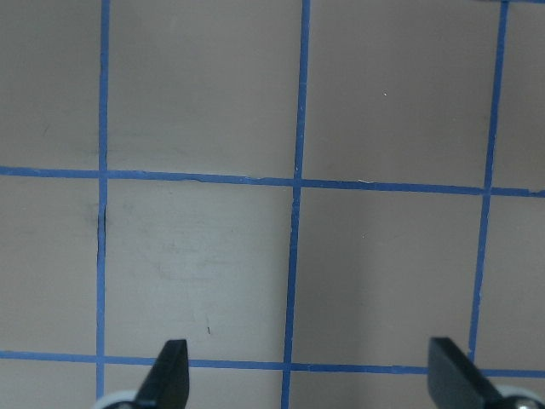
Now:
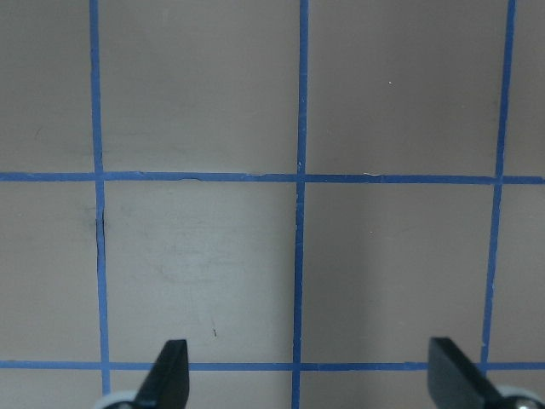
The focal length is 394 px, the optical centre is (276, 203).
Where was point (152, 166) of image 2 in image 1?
[155, 166]
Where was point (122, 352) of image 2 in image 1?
[117, 346]
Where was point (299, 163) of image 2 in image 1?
[296, 168]
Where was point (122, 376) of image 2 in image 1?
[116, 370]
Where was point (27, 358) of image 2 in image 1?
[24, 349]
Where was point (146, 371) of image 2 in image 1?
[141, 366]
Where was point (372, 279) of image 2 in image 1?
[363, 283]
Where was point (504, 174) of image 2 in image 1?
[493, 185]
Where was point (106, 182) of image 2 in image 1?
[109, 180]
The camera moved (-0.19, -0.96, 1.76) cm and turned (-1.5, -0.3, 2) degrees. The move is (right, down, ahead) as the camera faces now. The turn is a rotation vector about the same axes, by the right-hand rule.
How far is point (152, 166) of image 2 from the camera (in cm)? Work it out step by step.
Same point in image 1: (155, 166)
Lens distortion: small
Without the rotation = (155, 166) rotated by (1.5, 0.3, -2) degrees = (156, 160)
Shift in y = 160 - 166 = -6 px, too small to triangulate
Depth by eye: about 47.1 cm
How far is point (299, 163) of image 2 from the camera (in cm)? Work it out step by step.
Same point in image 1: (296, 168)
Lens distortion: small
Without the rotation = (296, 168) rotated by (1.5, 0.3, -2) degrees = (297, 157)
Shift in y = 157 - 163 = -6 px, too small to triangulate
Depth by eye: about 47.4 cm
